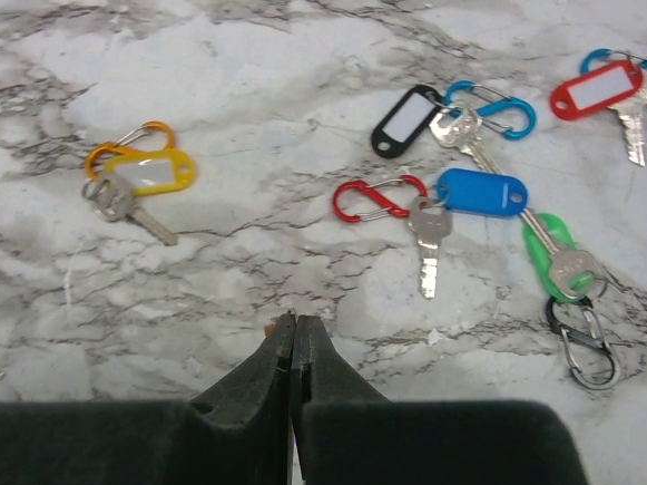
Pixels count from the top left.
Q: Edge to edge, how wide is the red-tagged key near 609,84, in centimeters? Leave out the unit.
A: 2.2
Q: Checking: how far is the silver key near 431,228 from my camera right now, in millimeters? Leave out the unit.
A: 230
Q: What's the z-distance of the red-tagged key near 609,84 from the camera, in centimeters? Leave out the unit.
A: 23.9
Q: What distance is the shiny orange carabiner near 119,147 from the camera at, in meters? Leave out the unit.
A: 0.240
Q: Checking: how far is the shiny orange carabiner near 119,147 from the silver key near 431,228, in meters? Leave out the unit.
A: 0.175
